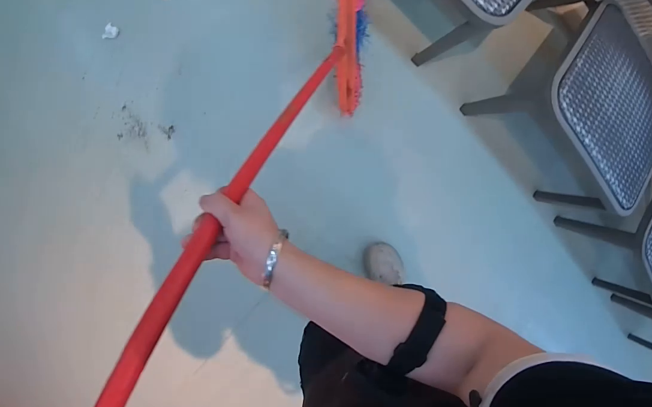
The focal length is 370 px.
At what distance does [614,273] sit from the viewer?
117.6cm

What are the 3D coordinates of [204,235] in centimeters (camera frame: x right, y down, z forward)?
(-11.2, 3.0, 32.6)

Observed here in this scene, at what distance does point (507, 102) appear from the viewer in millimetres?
1035

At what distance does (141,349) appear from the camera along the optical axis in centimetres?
24.1

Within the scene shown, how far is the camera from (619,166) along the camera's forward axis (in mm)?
692

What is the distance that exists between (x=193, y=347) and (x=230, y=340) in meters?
0.115

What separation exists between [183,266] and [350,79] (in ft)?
2.053

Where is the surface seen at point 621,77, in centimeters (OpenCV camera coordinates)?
(73.0, -30.1, 65.9)

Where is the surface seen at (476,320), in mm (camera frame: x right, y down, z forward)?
(129, 107, 296)

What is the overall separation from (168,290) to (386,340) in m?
0.187

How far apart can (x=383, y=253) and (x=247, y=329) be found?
45.9 cm

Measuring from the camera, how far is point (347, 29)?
26.98 inches

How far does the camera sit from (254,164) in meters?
0.409

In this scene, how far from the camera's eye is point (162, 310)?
26.9cm

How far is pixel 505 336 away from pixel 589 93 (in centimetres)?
67.5

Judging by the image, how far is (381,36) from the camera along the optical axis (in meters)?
0.946

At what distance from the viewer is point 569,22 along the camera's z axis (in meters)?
1.007
